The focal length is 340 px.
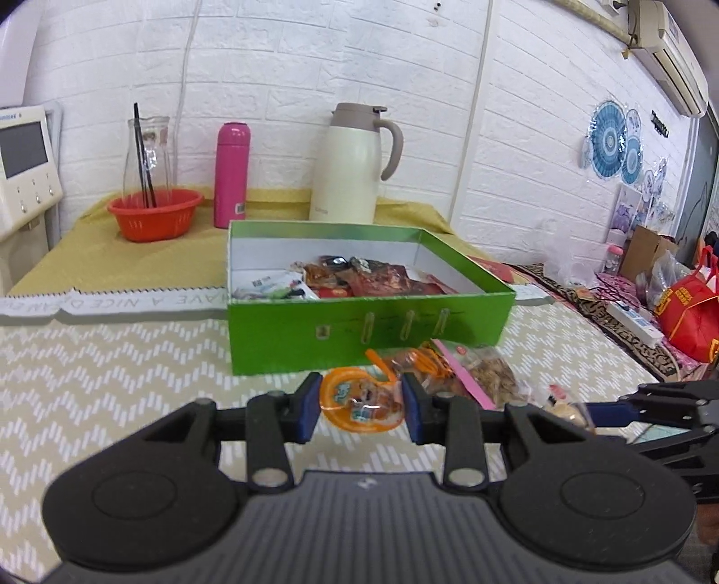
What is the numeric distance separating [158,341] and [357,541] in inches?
11.65

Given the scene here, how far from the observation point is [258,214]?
654 millimetres

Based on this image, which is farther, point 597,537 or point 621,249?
point 621,249

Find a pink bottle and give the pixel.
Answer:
[232, 175]

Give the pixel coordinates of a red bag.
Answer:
[688,316]

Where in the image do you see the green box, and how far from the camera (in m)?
(360, 325), 0.269 m

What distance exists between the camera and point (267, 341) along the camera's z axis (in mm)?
242

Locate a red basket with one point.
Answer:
(155, 220)

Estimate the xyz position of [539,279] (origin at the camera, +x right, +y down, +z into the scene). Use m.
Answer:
(0.471, -0.053, 0.851)

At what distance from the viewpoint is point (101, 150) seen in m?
0.469

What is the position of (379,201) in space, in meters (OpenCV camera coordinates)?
(0.021, -0.224, 0.750)

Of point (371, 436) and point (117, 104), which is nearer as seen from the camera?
point (371, 436)

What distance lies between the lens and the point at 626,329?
2.252 ft

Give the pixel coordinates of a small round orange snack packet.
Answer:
[357, 400]

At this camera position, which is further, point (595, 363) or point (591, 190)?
point (591, 190)

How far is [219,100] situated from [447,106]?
519 mm

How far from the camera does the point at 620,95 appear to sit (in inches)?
33.28

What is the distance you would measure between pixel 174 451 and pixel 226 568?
3.6cm

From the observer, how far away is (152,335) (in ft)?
0.885

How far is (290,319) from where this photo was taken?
0.240m

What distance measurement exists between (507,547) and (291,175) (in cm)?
72.0

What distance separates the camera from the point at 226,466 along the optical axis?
0.580 feet

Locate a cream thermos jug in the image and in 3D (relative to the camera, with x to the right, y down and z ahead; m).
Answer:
(353, 168), at (-0.032, -0.241, 0.588)
